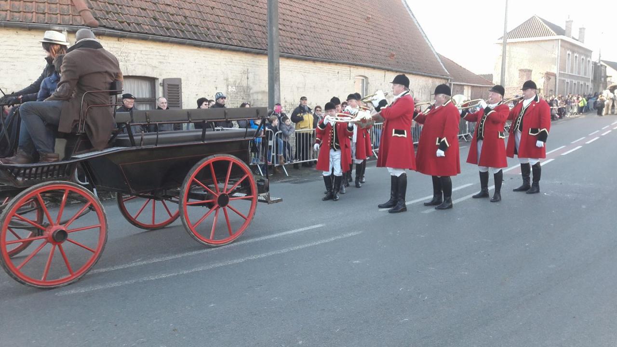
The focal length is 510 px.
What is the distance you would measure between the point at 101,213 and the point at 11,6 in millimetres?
7056

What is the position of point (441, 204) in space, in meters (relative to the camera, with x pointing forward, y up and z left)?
(8.21, -0.50, -2.16)

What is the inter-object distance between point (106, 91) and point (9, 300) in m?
2.08

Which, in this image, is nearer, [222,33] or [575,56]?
[222,33]

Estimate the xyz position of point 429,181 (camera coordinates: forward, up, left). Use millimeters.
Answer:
(10789, -170, -2579)

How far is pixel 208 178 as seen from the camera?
5.86 metres

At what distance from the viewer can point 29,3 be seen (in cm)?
981

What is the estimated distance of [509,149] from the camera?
10.0 m

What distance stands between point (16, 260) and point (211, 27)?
9266 millimetres

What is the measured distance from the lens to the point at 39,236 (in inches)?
183

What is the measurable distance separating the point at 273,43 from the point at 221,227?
6.76 meters

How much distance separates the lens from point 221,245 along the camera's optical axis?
5844mm

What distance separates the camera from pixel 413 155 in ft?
26.5

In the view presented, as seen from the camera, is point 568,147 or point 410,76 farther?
point 410,76

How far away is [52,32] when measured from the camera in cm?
509

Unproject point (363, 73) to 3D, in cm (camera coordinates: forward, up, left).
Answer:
(1952, 388, -213)

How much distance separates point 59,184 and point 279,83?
28.0 feet

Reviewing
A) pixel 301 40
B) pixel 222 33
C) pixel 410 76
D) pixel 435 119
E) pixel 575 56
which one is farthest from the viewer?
pixel 575 56

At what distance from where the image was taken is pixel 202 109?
5.43 m

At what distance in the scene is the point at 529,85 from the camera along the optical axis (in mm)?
9703

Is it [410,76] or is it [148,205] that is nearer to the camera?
[148,205]

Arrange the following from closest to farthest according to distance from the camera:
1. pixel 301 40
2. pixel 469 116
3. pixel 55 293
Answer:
1. pixel 55 293
2. pixel 469 116
3. pixel 301 40

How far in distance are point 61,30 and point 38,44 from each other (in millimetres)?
517
